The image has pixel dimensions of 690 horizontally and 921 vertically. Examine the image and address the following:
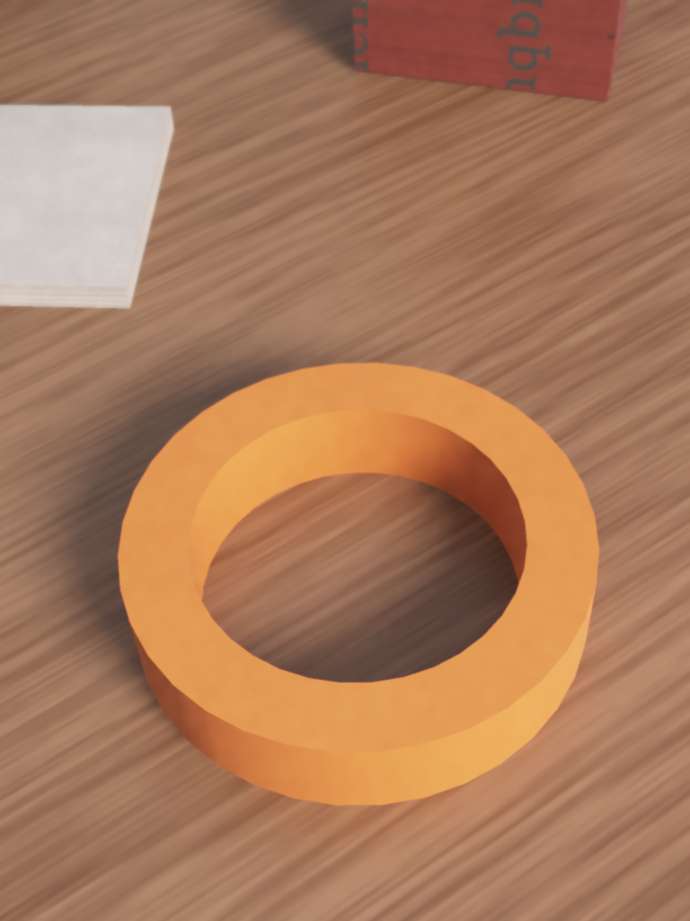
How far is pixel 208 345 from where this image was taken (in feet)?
1.240

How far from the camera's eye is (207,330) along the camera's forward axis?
0.382 m

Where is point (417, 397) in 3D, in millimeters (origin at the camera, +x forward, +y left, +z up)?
(330, -18, 15)

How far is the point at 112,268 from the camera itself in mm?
387

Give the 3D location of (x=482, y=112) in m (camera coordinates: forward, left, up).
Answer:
(0.442, -0.045, 0.114)

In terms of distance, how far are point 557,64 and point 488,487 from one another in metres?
0.178

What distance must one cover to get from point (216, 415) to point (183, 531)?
0.035 metres

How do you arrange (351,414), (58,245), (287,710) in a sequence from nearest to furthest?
(287,710) < (351,414) < (58,245)

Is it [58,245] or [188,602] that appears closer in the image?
[188,602]

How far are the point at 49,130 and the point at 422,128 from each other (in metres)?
0.119

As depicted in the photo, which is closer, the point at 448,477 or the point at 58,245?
the point at 448,477

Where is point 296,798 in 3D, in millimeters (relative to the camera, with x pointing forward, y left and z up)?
(289, 10, -72)

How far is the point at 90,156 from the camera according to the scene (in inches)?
16.57

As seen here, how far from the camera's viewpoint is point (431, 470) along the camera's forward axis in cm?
33.8

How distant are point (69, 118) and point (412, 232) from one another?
0.120 meters

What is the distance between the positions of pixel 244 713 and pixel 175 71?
0.266 m

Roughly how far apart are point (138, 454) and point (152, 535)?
0.052 meters

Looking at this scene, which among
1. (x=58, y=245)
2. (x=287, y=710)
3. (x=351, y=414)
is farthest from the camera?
(x=58, y=245)

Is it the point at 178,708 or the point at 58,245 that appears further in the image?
the point at 58,245

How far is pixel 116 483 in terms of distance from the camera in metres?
0.347

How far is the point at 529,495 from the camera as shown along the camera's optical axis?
30.9cm

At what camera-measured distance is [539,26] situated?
0.428m

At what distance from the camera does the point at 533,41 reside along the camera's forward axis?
0.432 m
